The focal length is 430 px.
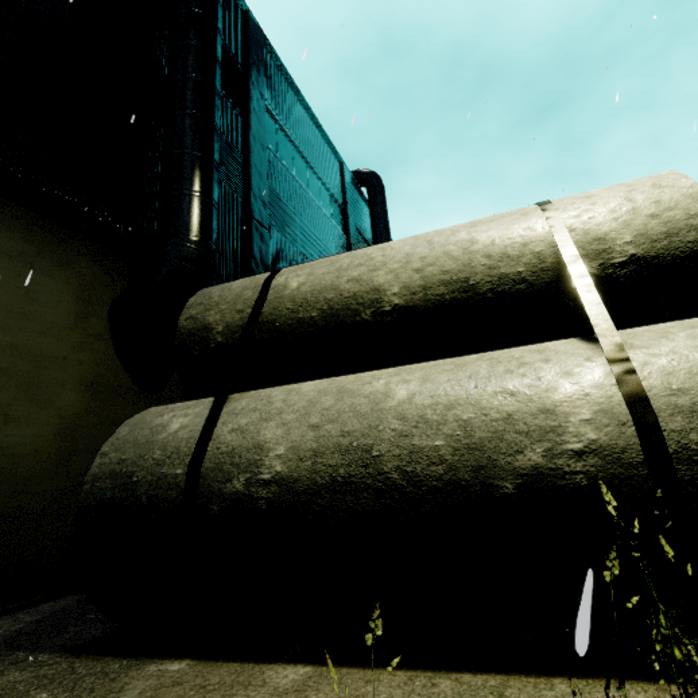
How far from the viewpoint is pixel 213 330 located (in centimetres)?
499

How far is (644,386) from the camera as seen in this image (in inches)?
101

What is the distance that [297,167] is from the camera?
15562 mm

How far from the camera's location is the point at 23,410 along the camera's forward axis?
555cm

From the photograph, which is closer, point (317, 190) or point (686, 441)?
point (686, 441)

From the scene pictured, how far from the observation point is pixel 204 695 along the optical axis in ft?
8.57

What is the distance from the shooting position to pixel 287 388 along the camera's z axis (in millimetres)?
3994

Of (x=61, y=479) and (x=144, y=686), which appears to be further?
(x=61, y=479)

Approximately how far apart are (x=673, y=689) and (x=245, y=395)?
344 cm

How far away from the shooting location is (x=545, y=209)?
4.09 meters

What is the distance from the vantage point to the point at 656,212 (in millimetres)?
3559

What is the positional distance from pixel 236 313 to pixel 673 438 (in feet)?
13.5

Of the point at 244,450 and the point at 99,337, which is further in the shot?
the point at 99,337

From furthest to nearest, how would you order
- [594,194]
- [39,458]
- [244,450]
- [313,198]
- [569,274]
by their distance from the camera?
[313,198]
[39,458]
[594,194]
[569,274]
[244,450]

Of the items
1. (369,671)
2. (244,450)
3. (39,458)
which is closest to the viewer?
(369,671)

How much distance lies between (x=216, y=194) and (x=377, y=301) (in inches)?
185

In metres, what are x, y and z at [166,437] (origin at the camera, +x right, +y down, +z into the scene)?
(-1.58, 0.75, 3.85)

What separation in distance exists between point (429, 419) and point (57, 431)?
209 inches

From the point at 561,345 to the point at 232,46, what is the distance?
13502 millimetres

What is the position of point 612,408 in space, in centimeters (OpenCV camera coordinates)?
(158, 35, 256)

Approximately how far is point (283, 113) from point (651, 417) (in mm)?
15752

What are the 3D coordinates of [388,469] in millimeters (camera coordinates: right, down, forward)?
(267, 791, 2916)

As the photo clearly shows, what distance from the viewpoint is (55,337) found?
605cm
